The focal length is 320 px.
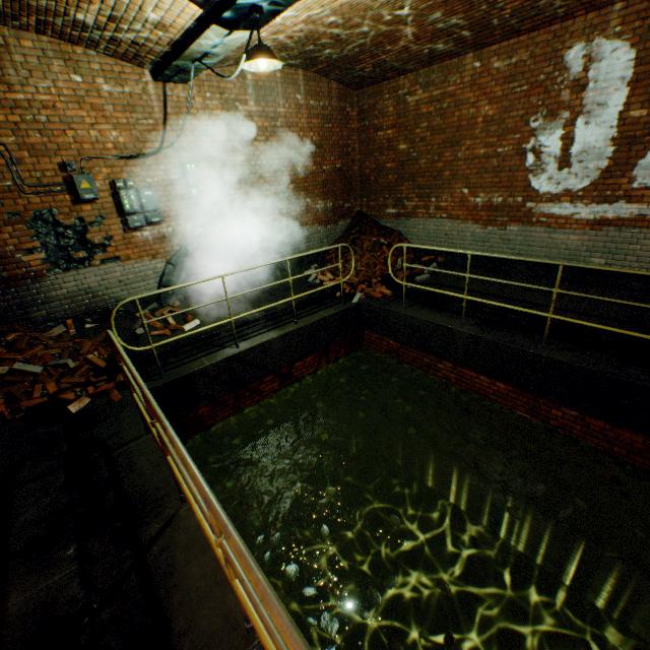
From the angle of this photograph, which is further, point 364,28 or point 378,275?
point 378,275

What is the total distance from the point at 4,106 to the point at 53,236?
5.90 feet

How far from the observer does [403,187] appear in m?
8.14

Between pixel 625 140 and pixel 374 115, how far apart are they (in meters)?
5.19

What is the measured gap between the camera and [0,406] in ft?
13.4

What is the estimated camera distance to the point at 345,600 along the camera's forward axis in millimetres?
6430

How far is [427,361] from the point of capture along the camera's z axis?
6484 mm

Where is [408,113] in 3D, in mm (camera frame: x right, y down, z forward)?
(1912, -4833, 7418)

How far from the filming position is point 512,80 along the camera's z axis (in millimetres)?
5785

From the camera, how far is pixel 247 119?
22.3ft

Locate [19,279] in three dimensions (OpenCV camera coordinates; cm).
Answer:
(-489, -72, 520)

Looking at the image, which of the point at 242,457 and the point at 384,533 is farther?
the point at 384,533

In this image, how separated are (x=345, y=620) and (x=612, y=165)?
9.17 meters

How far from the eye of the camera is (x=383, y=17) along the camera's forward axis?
513 centimetres

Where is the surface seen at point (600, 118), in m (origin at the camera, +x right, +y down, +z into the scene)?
(4.33, -3.24, 5.10)

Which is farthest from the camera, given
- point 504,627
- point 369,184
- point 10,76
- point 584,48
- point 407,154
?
point 369,184

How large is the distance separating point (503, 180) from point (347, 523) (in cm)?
813

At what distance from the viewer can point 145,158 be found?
585cm

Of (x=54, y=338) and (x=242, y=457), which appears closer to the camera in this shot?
(x=54, y=338)

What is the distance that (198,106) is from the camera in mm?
6156

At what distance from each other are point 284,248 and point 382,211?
9.52ft

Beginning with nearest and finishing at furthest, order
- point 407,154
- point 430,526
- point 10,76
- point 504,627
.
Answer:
point 10,76 → point 504,627 → point 430,526 → point 407,154

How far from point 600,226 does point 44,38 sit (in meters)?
9.11
